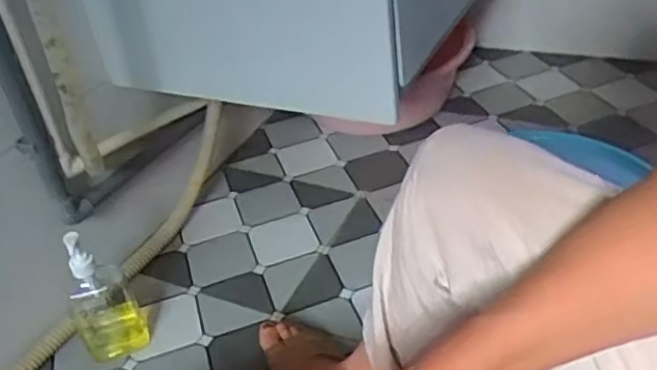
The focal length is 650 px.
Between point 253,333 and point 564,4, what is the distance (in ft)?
3.289

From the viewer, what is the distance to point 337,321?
94.5 cm

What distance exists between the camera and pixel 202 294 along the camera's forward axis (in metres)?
1.010

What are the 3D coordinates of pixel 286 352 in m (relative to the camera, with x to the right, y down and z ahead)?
(-0.054, 0.214, 0.831)

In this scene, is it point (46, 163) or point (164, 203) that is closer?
point (46, 163)

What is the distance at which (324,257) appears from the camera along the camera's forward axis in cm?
102.5

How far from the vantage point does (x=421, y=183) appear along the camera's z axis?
47.0 centimetres

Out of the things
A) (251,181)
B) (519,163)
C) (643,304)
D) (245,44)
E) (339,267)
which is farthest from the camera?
(251,181)

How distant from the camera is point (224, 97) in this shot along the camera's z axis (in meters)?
0.915

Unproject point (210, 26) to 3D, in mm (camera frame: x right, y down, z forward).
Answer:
(-142, -192, 782)

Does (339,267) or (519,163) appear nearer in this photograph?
(519,163)

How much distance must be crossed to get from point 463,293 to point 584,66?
1.062 m

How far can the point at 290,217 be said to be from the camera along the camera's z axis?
1.139 meters

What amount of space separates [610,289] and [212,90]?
0.657 meters

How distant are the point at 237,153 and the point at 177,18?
532 mm

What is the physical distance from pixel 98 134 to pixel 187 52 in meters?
0.245

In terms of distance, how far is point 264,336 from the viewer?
34.41 inches

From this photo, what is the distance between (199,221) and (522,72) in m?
0.734

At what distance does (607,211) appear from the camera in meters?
0.365

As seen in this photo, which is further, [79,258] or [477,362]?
[79,258]

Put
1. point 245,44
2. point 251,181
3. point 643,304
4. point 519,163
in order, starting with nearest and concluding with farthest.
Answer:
point 643,304
point 519,163
point 245,44
point 251,181

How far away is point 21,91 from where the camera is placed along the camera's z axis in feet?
2.740

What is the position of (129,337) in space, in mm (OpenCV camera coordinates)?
(-284, 217, 928)
